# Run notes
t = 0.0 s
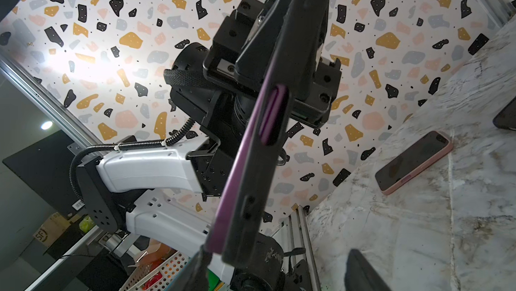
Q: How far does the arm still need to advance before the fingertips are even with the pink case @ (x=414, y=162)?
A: In the gripper's forward direction, the gap from the tips to the pink case @ (x=414, y=162) measures 0.311 m.
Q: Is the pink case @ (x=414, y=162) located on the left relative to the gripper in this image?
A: No.
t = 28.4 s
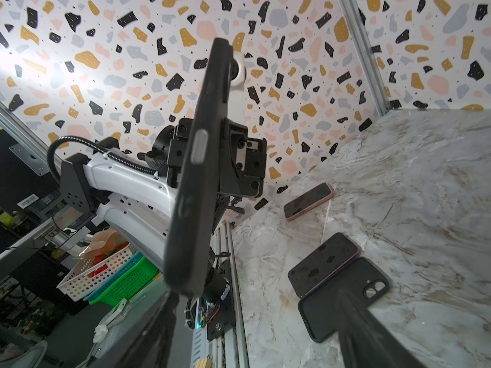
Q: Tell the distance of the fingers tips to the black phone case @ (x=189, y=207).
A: Measured from the fingertips, the black phone case @ (x=189, y=207) is 0.051 m away.
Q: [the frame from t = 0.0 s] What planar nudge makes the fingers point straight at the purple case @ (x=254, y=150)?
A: To face the purple case @ (x=254, y=150) head-on, the hand should translate 0.006 m to the left and 0.044 m up.
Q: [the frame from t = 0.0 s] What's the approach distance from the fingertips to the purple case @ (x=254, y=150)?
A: Depth-wise, along the approach, the purple case @ (x=254, y=150) lies in front of the fingers by 0.006 m.
